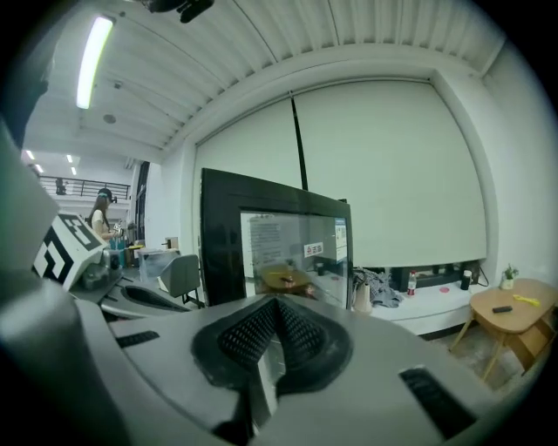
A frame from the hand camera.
In terms of distance from the camera, does the surface at (174, 173) exceed the surface at (331, 119)? Answer: Yes.
Quick one: depth of the surface at (176, 209)? Answer: ~5.9 feet.
Please report the distance between the lens and the surface at (232, 150). Answer: ~4.9 feet.
Not the pixel distance, the real one: how far is the surface at (200, 137) from the surface at (232, 150)? Answer: ~2.8 feet.
Estimate the true distance between the surface at (331, 119) and the surface at (176, 209). Answer: ~7.8 feet.
how far apart the surface at (207, 314) and the surface at (174, 173) Answer: ~8.7 feet.
